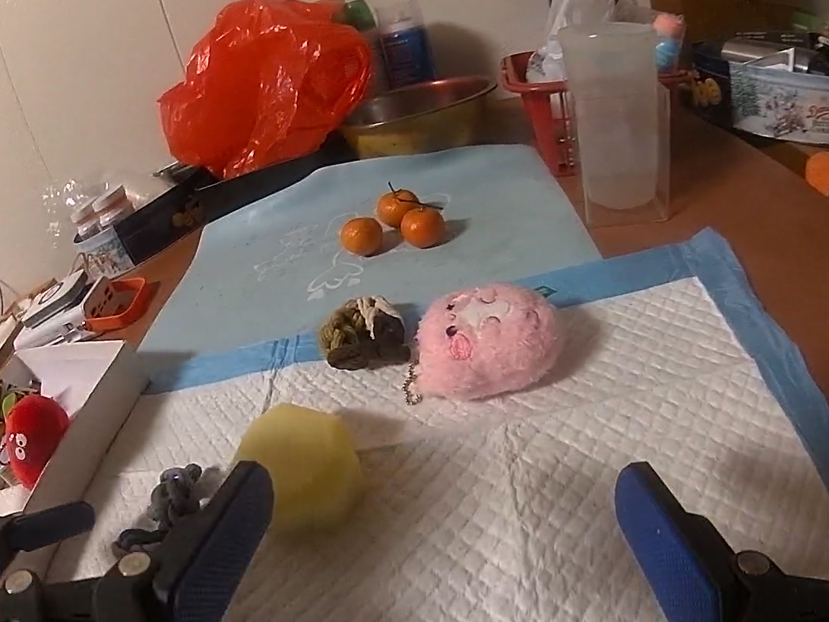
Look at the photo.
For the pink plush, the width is 6.8 centimetres.
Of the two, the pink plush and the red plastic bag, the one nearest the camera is the pink plush.
